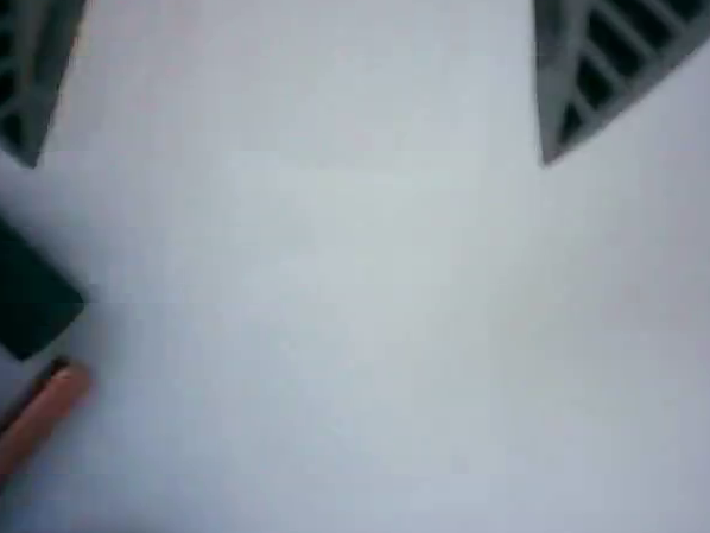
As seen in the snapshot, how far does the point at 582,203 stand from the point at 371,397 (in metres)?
0.118

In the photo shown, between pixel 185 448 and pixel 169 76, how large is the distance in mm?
153

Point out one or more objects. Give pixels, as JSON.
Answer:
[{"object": "bolt", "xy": [29, 425]}, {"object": "sleeve", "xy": [16, 296]}]

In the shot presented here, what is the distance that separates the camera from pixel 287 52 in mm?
223

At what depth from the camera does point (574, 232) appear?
8.87 inches

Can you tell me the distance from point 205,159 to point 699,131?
0.205 m

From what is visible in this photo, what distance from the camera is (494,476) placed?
0.222 metres

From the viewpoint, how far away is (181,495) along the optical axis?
0.220m

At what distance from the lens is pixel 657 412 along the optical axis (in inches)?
8.79

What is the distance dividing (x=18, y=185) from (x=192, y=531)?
0.521 ft

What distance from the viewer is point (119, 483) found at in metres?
0.220

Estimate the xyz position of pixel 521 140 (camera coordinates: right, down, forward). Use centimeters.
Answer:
(6.9, -5.2, 22.5)

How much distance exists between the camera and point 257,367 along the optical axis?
0.221 meters

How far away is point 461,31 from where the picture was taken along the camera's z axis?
0.739ft

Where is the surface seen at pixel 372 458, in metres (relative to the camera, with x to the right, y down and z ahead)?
(0.007, 0.078, 0.221)
